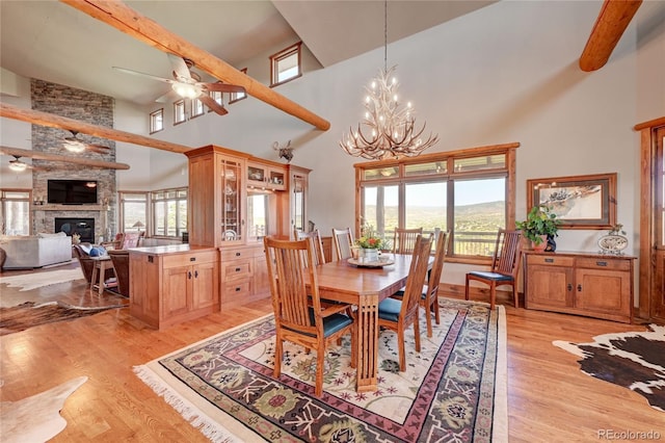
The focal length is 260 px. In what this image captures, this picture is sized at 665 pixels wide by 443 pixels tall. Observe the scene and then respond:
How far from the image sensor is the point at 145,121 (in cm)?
988

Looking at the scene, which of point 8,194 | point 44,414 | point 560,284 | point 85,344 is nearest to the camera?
point 44,414

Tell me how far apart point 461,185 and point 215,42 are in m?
6.39

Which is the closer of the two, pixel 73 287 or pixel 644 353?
pixel 644 353

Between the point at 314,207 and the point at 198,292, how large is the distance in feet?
10.3

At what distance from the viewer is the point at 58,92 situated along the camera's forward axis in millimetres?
8578

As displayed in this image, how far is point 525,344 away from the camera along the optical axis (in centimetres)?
264

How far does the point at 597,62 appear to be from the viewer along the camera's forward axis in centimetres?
339

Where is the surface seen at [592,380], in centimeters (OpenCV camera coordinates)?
(204, 124, 204)

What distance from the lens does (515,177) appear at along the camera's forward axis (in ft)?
13.3

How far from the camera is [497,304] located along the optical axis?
3930 mm

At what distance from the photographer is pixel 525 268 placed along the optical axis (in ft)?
12.2

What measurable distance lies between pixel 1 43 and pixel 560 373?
12130 mm

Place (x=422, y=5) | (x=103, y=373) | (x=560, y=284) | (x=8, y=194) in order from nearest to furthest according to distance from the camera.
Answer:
(x=103, y=373), (x=560, y=284), (x=422, y=5), (x=8, y=194)

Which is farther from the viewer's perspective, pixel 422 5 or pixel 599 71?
pixel 422 5

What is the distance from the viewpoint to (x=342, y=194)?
219 inches

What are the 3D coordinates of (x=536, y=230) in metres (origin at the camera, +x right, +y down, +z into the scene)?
(2.86, 0.12, 3.65)

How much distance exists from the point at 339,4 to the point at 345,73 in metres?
1.30

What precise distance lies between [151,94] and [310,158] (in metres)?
6.97

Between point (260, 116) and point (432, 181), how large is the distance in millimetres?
4580

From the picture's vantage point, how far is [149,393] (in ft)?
6.31

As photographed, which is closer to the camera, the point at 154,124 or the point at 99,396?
the point at 99,396

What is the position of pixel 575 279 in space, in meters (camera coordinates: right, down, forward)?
(3.14, 0.75, 3.38)
